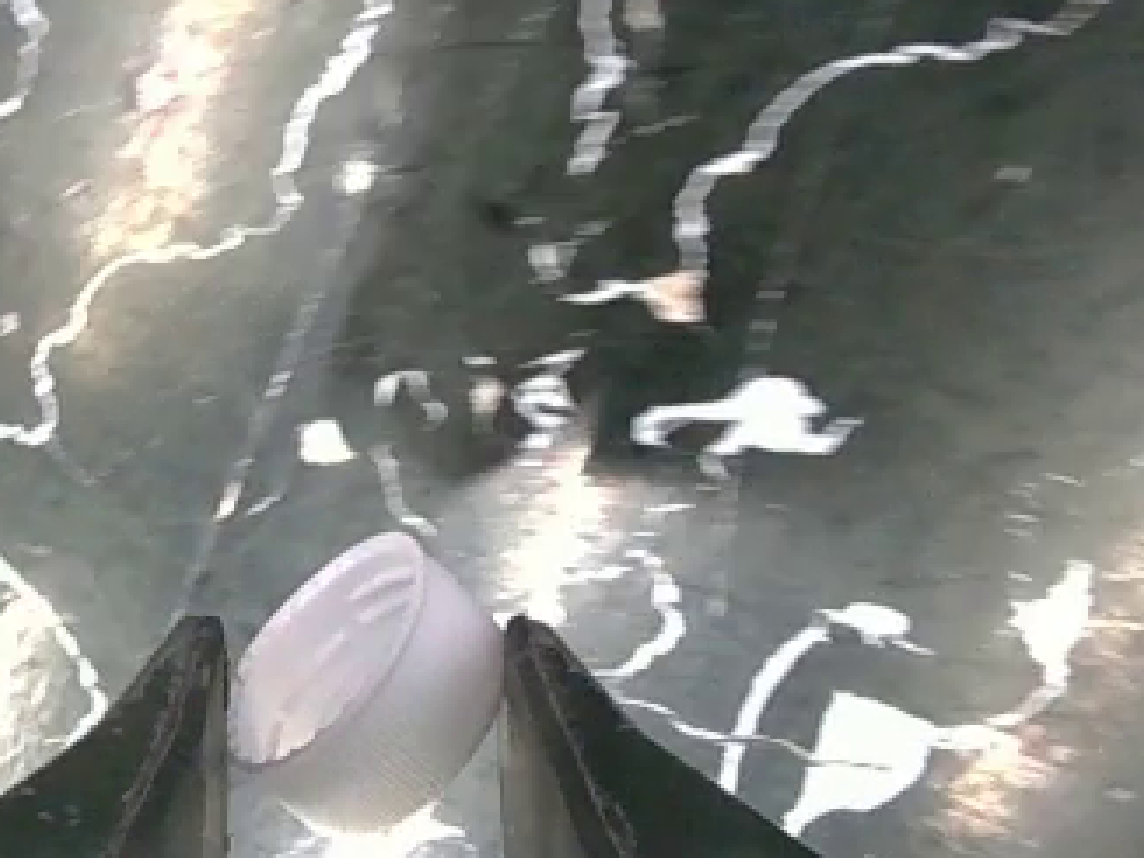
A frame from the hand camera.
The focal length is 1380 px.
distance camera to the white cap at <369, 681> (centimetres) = 13.2
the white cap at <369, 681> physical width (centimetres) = 2.8
